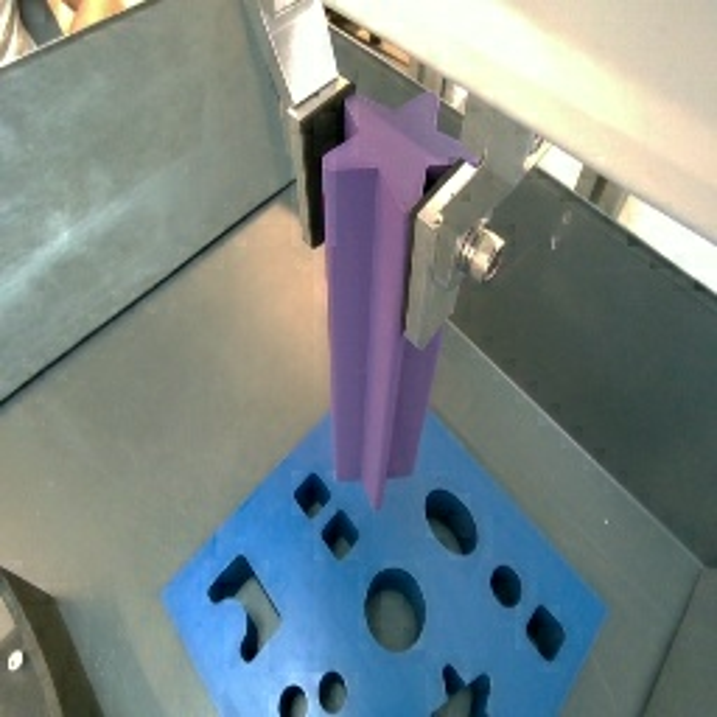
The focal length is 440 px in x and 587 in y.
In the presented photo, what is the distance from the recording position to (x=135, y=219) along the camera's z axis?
1.575 ft

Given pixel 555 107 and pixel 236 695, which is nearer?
pixel 555 107

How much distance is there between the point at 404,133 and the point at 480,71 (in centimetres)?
4.5

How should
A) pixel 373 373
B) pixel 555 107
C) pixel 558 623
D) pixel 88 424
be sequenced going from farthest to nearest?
pixel 88 424
pixel 558 623
pixel 373 373
pixel 555 107

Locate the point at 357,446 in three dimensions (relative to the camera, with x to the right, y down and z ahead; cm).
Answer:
(0.3, 3.0, 19.5)

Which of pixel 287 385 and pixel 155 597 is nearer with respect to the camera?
pixel 155 597

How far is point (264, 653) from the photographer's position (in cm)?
28.9

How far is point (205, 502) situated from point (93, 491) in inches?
3.99

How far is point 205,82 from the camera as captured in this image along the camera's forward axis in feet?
1.637

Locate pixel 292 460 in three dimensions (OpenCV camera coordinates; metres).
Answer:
(-0.046, 0.061, 0.349)

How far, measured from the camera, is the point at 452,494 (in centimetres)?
34.0

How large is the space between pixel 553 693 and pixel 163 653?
27.9 cm

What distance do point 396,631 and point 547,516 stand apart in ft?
0.510

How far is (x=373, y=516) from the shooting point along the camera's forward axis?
330 mm

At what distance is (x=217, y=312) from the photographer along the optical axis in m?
0.478

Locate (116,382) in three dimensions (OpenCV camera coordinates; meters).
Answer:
(-0.235, 0.018, 0.435)

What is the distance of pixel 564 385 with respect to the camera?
0.398m

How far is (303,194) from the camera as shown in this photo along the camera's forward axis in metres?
0.140

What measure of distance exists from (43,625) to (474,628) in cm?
30.0

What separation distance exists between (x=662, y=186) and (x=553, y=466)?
1.230ft

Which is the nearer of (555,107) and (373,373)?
(555,107)

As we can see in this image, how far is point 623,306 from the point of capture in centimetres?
33.0

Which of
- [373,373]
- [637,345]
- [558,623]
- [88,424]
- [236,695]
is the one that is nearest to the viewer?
[373,373]
